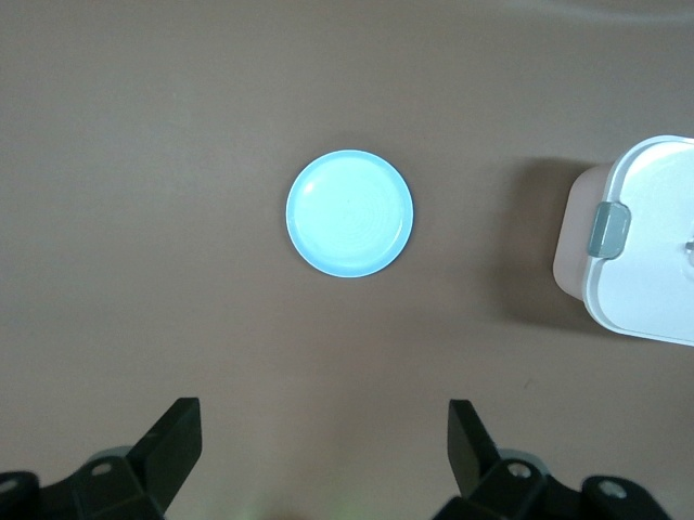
- width (the light blue plate): 18.5 centimeters.
- depth of the white container: 48.9 centimeters.
- the white container seen at <625, 249> ↔ the light blue plate seen at <350, 211> distance: 35.4 centimeters.
